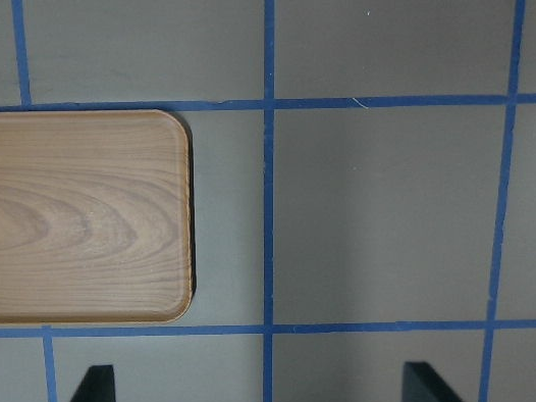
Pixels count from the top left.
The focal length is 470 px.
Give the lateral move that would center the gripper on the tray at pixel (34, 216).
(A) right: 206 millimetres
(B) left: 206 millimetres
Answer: B
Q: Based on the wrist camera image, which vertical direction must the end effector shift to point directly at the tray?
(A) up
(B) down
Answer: A
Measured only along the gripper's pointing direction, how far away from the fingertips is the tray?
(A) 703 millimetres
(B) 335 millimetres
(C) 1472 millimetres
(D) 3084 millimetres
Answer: B
